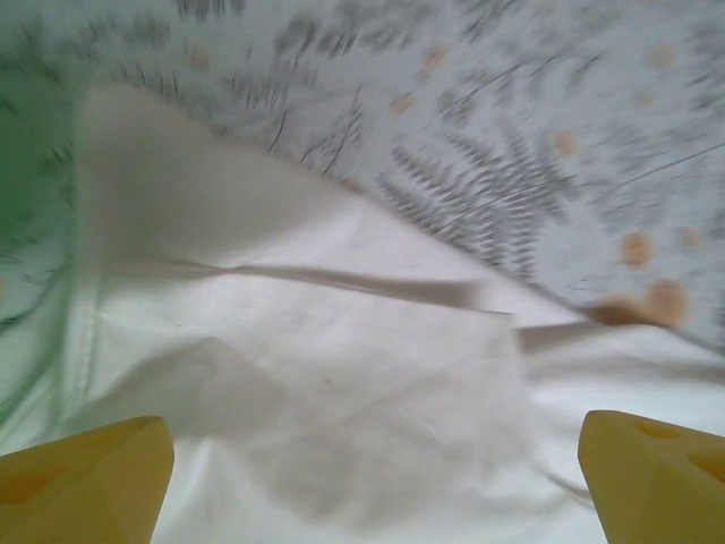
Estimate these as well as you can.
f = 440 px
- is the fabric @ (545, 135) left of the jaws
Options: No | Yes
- No
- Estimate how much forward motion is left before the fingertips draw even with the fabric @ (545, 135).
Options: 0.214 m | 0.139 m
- 0.214 m
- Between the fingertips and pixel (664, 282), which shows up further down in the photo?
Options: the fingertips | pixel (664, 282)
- the fingertips
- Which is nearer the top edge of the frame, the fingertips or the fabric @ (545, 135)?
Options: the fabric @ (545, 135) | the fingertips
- the fabric @ (545, 135)
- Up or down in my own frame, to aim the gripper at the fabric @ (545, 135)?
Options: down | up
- up
